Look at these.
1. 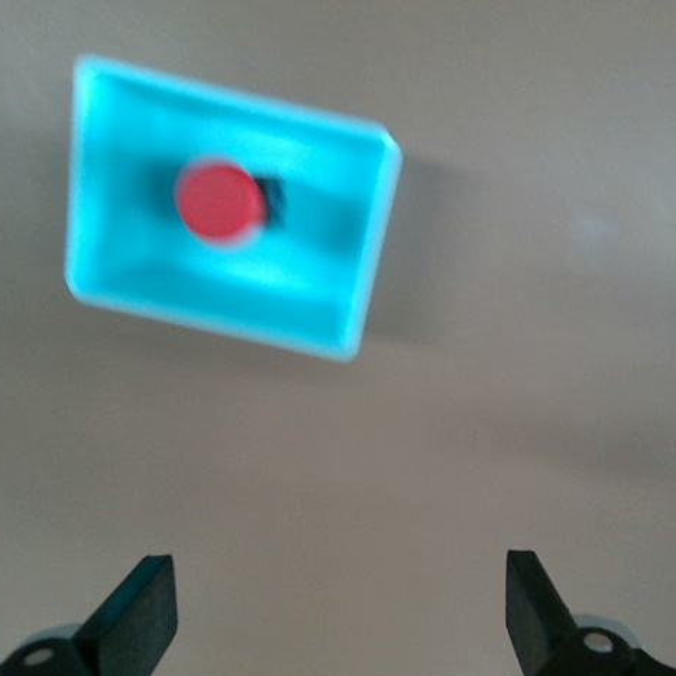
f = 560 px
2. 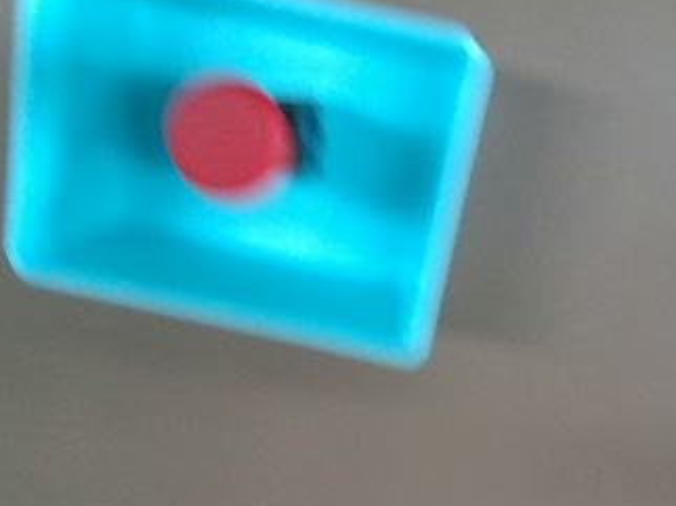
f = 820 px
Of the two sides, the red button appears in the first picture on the left.
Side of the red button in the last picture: left.
